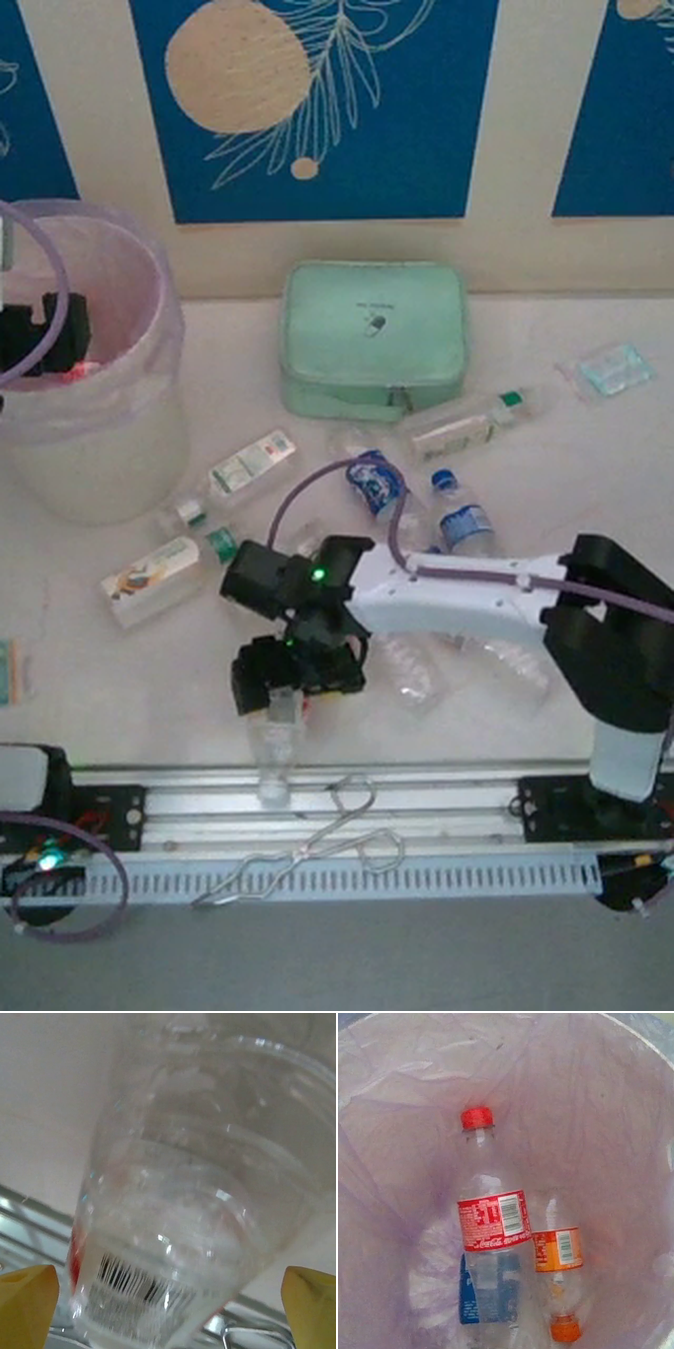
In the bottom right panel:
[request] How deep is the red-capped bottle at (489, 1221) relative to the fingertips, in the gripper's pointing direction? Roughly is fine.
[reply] around 0.20 m
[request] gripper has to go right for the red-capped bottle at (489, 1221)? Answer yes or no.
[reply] no
